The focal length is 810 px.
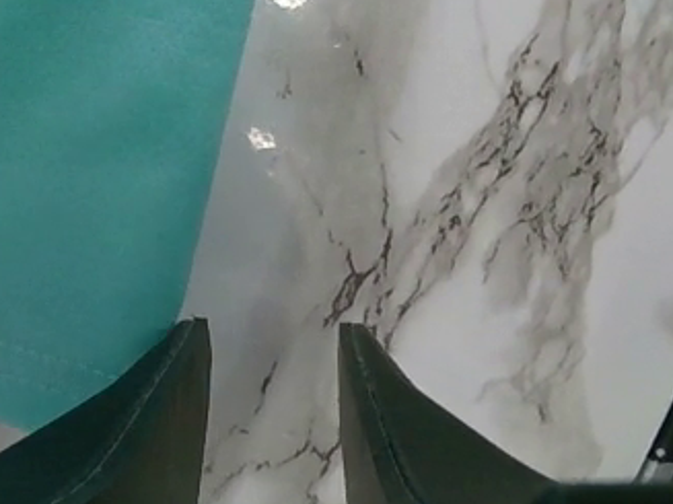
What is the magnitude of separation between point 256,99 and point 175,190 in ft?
0.073

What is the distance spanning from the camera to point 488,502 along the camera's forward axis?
0.070m

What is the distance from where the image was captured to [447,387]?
0.629 ft

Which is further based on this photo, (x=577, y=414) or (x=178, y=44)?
(x=577, y=414)

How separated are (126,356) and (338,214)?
5.0 centimetres

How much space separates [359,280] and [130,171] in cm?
5.6

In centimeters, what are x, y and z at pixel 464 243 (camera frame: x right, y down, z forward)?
(2.7, -0.2, 17.5)

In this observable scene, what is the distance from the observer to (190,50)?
131 millimetres

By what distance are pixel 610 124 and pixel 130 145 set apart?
101 mm

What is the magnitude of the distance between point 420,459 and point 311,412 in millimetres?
100

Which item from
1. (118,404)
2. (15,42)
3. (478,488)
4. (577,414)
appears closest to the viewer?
(478,488)

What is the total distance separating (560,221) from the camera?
0.593ft

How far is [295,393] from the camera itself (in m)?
0.179

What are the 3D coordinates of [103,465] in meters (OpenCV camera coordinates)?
(-0.024, 0.022, 0.082)

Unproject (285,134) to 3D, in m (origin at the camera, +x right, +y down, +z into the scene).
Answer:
(-0.010, -0.022, 0.152)

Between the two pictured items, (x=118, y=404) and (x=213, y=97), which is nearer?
(x=118, y=404)

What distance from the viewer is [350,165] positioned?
0.159 metres

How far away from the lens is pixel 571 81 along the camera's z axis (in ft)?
0.543

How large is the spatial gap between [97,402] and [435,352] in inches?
3.89

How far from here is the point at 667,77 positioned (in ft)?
0.565

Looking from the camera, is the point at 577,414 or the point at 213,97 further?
the point at 577,414

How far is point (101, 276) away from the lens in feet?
0.478

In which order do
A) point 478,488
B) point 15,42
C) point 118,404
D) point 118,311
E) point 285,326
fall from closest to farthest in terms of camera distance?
point 478,488 → point 118,404 → point 15,42 → point 118,311 → point 285,326
